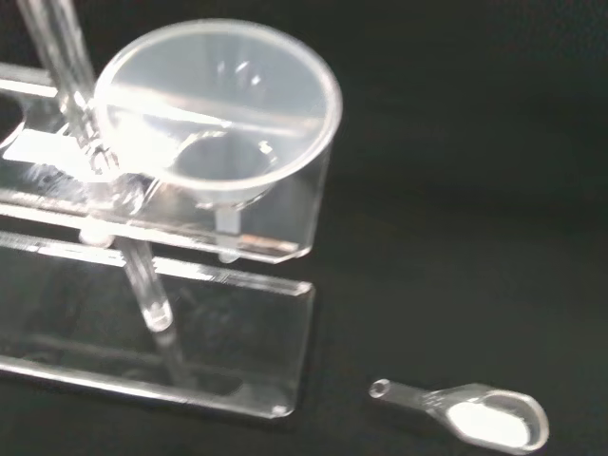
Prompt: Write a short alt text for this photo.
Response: Clear labware, including a funnel in a rack, on a black surface.

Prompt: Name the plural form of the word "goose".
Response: Geese

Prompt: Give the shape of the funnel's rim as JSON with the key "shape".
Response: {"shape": "round"}

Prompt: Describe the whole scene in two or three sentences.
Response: A clear rack stands on a dark surface, holding a translucent funnel and a slanted transparent tube. A small clear scoop-like object lies by itself to the lower right. Bright reflections shine off several of the items.

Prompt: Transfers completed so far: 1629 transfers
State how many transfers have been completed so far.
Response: 1629 transfers have been completed so far.

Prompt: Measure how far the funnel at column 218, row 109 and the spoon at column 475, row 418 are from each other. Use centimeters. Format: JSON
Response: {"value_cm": 24.6}

